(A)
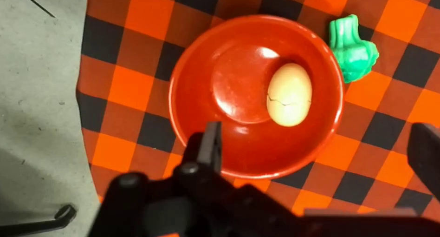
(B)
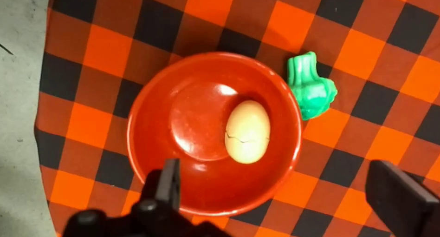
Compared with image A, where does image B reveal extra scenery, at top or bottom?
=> Top
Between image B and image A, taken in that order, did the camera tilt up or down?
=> Down
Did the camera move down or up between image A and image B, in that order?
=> Up
